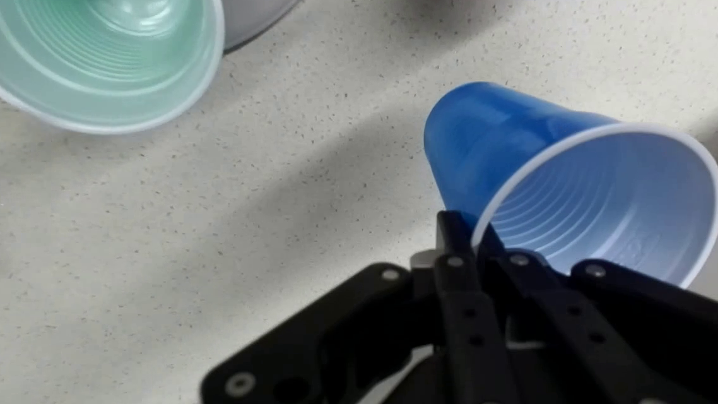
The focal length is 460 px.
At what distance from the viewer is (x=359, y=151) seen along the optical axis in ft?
1.216

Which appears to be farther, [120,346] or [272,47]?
[120,346]

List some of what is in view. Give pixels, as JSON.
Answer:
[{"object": "blue cup", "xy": [506, 135]}]

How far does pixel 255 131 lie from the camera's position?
1.118ft

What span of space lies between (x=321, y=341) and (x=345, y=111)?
0.271 metres

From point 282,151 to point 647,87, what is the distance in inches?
13.07

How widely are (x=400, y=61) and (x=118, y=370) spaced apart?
37.0cm

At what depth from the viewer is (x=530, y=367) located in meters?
0.090

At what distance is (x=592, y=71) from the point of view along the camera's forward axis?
384 mm

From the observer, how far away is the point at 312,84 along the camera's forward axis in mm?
331

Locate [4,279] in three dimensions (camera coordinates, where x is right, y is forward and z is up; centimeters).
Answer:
(-26.3, 35.5, -5.7)

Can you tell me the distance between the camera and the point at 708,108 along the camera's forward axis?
1.442 feet

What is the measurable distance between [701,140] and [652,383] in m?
0.503

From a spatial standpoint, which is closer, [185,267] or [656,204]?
[656,204]

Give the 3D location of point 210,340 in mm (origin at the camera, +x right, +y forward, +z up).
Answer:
(-138, 440, -129)

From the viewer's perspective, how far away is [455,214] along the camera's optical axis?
0.160 m

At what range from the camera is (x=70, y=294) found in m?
0.377

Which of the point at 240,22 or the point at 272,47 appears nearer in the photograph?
the point at 240,22
